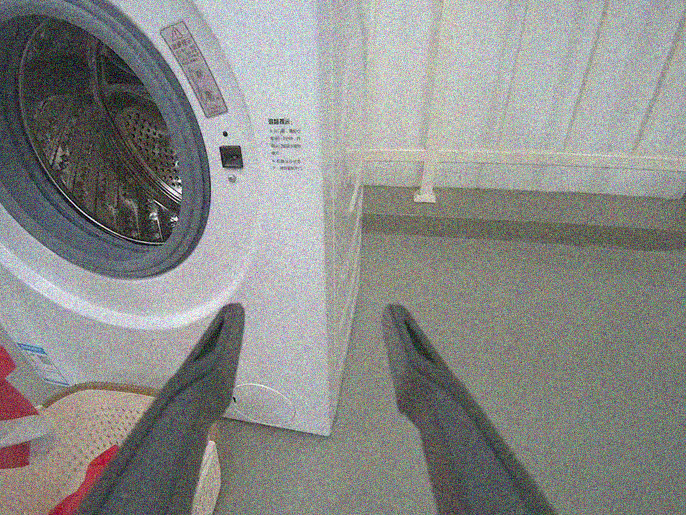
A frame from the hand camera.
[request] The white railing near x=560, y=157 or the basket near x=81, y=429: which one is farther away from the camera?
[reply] Between the basket near x=81, y=429 and the white railing near x=560, y=157, the one that lies farther from the camera is the white railing.
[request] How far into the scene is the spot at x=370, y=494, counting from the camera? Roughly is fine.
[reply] The z-distance from the camera to the spot at x=370, y=494 is 516 mm.
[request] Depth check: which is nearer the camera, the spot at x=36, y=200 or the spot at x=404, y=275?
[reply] Of the spot at x=36, y=200 and the spot at x=404, y=275, the one in front from the camera's view is the spot at x=36, y=200.
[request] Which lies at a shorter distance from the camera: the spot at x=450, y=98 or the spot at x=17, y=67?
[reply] Of the spot at x=450, y=98 and the spot at x=17, y=67, the camera is closer to the spot at x=17, y=67.
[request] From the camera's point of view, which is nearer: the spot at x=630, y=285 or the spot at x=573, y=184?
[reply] Between the spot at x=630, y=285 and the spot at x=573, y=184, the one more in the foreground is the spot at x=630, y=285.
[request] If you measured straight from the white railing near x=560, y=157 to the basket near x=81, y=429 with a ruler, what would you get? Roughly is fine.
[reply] The actual distance between the white railing near x=560, y=157 and the basket near x=81, y=429 is close to 1481 mm.
